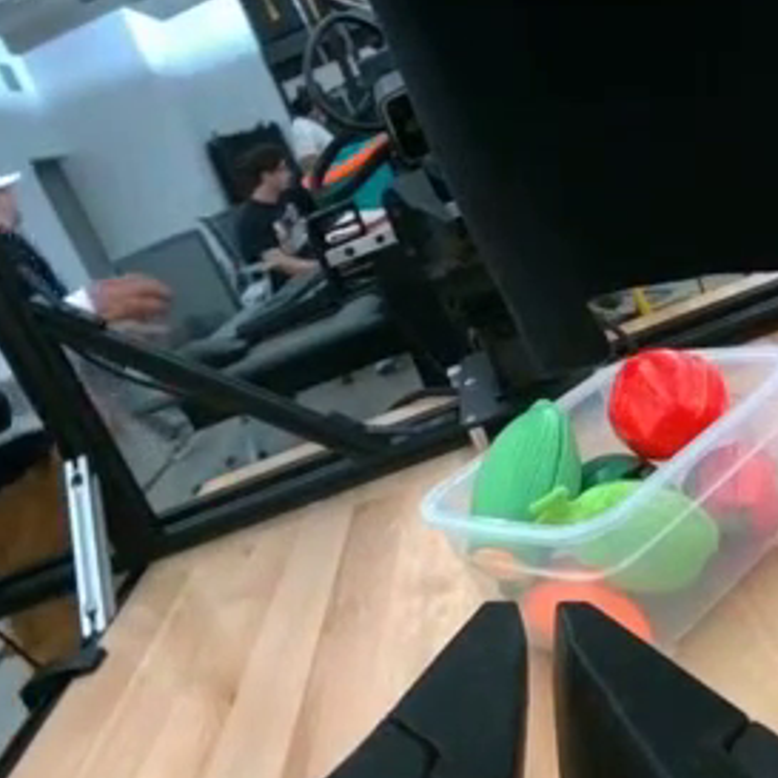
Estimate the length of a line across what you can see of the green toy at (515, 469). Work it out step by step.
Actual size: about 5.3 cm
Edge pixels: (475, 494), (570, 438)
Apparent size = sqrt((570 - 475)^2 + (494 - 438)^2) = 110 px
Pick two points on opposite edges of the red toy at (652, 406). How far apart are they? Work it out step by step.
Actual size: about 5.9 cm
Edge pixels: (621, 438), (703, 356)
Apparent size = sqrt((703 - 621)^2 + (438 - 356)^2) = 116 px
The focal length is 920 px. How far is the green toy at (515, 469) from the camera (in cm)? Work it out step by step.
Depth = focal length * actual size / apparent size = 920 * 5.3 / 110 = 44.3 cm
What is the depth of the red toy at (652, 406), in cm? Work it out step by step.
Depth = focal length * actual size / apparent size = 920 * 5.9 / 116 = 46.8 cm
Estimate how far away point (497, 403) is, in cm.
74.8
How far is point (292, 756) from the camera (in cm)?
43.6
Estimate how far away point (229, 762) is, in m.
0.453
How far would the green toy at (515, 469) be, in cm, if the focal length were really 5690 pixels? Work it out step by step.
Depth = focal length * actual size / apparent size = 5690 * 5.3 / 110 = 274.2 cm
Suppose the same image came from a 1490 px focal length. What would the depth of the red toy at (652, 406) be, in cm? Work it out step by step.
Depth = focal length * actual size / apparent size = 1490 * 5.9 / 116 = 75.8 cm
